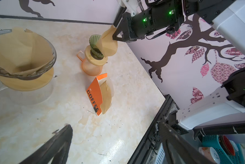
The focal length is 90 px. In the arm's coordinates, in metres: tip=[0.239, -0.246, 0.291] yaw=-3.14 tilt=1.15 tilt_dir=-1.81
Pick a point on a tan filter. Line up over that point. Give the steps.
Tan filter: at (19, 49)
Spot straight below the gripper: (73, 143)
Gap right in the image ≈ -0.172 m
Gap up in the image ≈ 0.148 m
Image right, in the arm's axes = (cos(yaw), sin(yaw)) = (cos(-3.14), sin(-3.14)) = (-1.000, -0.002)
Image up, in the arm's axes = (-sin(yaw), cos(yaw)) = (0.002, -1.000)
Move = gap right * image right + gap up * image up = -0.172 * (-1.000, -0.002) + 0.148 * (0.002, -1.000) = (0.172, -0.148) m
Goal = tip + move = (0.239, -0.246) + (0.172, -0.148) = (0.411, -0.394) m
Distance to move = sqrt(0.172^2 + (-0.148)^2) = 0.227 m
Lined up before moving (within 0.02 m)? 0.227 >= 0.02, so no
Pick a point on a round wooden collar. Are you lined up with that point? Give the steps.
Round wooden collar: at (88, 54)
Spot straight below the gripper: (73, 143)
Gap right in the image ≈ -0.029 m, after correcting for the viewing angle (in raw pixels, the point is right of the landing spot)
Gap up in the image ≈ 0.270 m
Image right, in the arm's axes = (cos(yaw), sin(yaw)) = (cos(-3.14), sin(-3.14)) = (-1.000, -0.002)
Image up, in the arm's axes = (-sin(yaw), cos(yaw)) = (0.002, -1.000)
Move = gap right * image right + gap up * image up = -0.029 * (-1.000, -0.002) + 0.270 * (0.002, -1.000) = (0.030, -0.270) m
Goal = tip + move = (0.239, -0.246) + (0.030, -0.270) = (0.269, -0.516) m
Distance to move = sqrt(0.030^2 + (-0.270)^2) = 0.272 m
Lined up (within 0.02 m)? 0.272 >= 0.02, so no
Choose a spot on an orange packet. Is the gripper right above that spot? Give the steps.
Orange packet: at (95, 98)
Spot straight below the gripper: (73, 143)
Gap right in the image ≈ 0.039 m
Gap up in the image ≈ 0.134 m
Image right, in the arm's axes = (cos(yaw), sin(yaw)) = (cos(-3.14), sin(-3.14)) = (-1.000, -0.002)
Image up, in the arm's axes = (-sin(yaw), cos(yaw)) = (0.002, -1.000)
Move = gap right * image right + gap up * image up = 0.039 * (-1.000, -0.002) + 0.134 * (0.002, -1.000) = (-0.039, -0.134) m
Goal = tip + move = (0.239, -0.246) + (-0.039, -0.134) = (0.200, -0.380) m
Distance to move = sqrt((-0.039)^2 + (-0.134)^2) = 0.140 m
Lined up (within 0.02 m)? 0.140 >= 0.02, so no
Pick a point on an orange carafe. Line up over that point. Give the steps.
Orange carafe: at (91, 67)
Spot straight below the gripper: (73, 143)
Gap right in the image ≈ -0.001 m
Gap up in the image ≈ 0.263 m
Image right, in the arm's axes = (cos(yaw), sin(yaw)) = (cos(-3.14), sin(-3.14)) = (-1.000, -0.002)
Image up, in the arm's axes = (-sin(yaw), cos(yaw)) = (0.002, -1.000)
Move = gap right * image right + gap up * image up = -0.001 * (-1.000, -0.002) + 0.263 * (0.002, -1.000) = (0.002, -0.263) m
Goal = tip + move = (0.239, -0.246) + (0.002, -0.263) = (0.241, -0.509) m
Distance to move = sqrt(0.002^2 + (-0.263)^2) = 0.263 m
Lined up before moving (within 0.02 m)? 0.263 >= 0.02, so no
